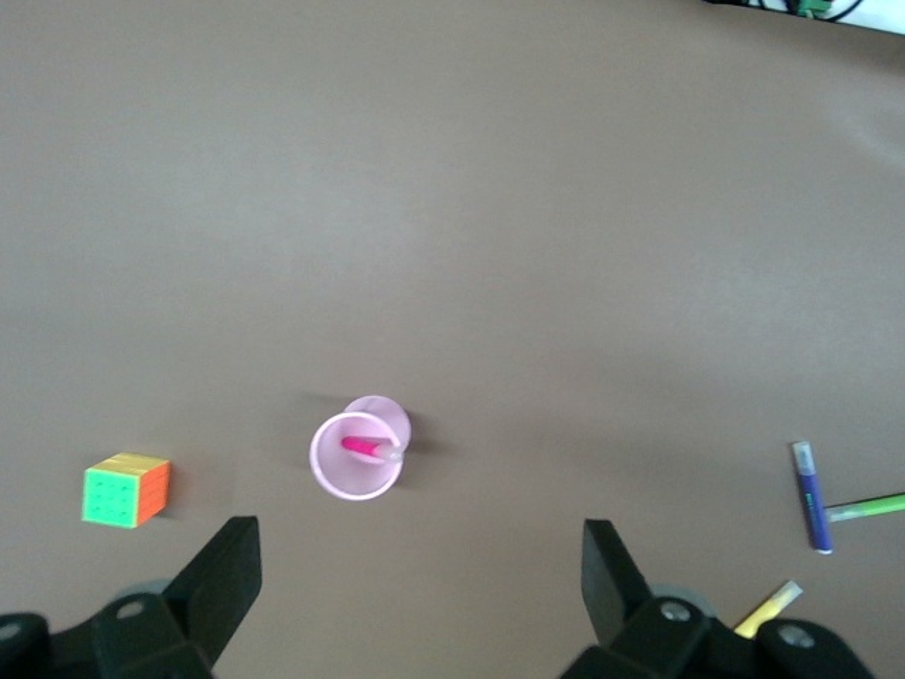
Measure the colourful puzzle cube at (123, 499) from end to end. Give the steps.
Actual size ≈ 8.6 cm
Edge pixels: (121, 528), (129, 453)
Size in pixels = √((129 - 121)² + (528 - 453)²) = 75 px
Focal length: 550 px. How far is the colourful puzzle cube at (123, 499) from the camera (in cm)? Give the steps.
Distance = focal length · actual size / size in pixels = 550 · 8.6 / 75 = 63.1 cm
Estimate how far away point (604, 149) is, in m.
0.59
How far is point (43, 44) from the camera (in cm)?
60.0
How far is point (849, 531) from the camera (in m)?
0.62
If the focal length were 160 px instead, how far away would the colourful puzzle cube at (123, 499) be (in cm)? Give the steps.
Distance = focal length · actual size / size in pixels = 160 · 8.6 / 75 = 18.3 cm
